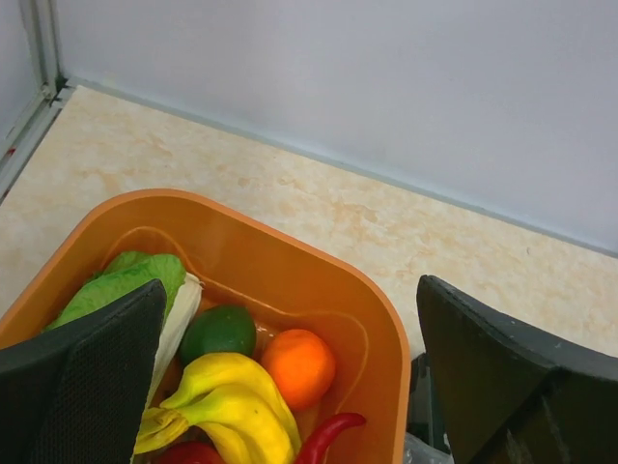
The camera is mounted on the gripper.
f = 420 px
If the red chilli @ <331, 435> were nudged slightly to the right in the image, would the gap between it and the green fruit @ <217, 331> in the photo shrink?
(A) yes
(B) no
B
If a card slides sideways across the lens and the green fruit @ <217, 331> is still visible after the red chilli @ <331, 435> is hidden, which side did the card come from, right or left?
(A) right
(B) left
A
